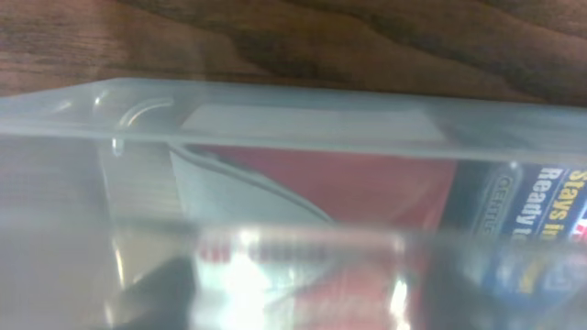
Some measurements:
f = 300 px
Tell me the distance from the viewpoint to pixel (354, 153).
Seen from the camera, pixel (354, 153) lies at a depth of 10.9 cm.
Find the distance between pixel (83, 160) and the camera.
The z-distance from the camera to pixel (83, 160) is 11.7 cm.
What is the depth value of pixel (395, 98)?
Pixel (395, 98) sits 10.3 cm from the camera.
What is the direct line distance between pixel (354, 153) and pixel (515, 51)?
Taking depth into account, pixel (354, 153) and pixel (515, 51) are 6.2 cm apart.
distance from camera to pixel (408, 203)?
From where the picture was taken, pixel (408, 203) is about 11.5 cm away.
